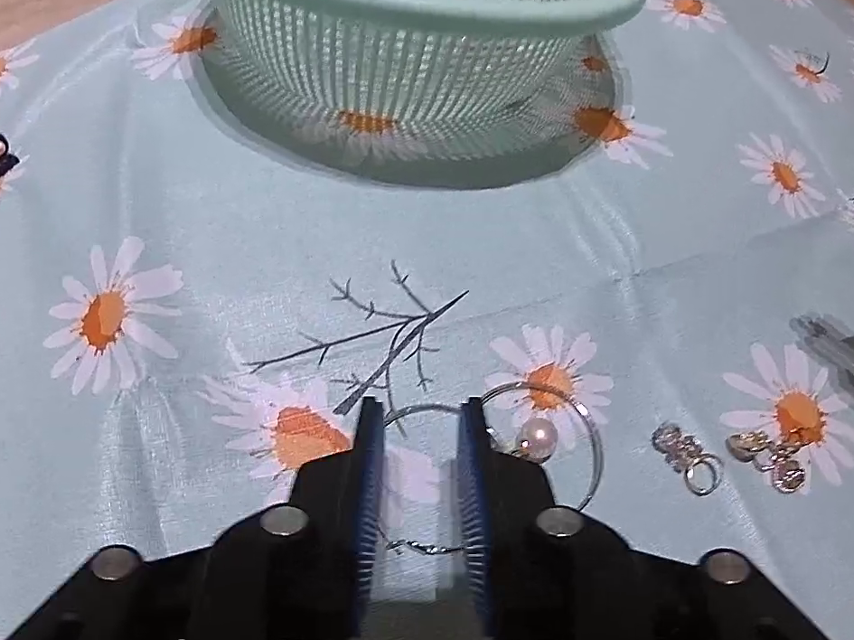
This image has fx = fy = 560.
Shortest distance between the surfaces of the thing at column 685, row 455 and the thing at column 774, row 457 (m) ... 0.009
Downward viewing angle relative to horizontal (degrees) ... 60
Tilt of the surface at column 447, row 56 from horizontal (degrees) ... 65
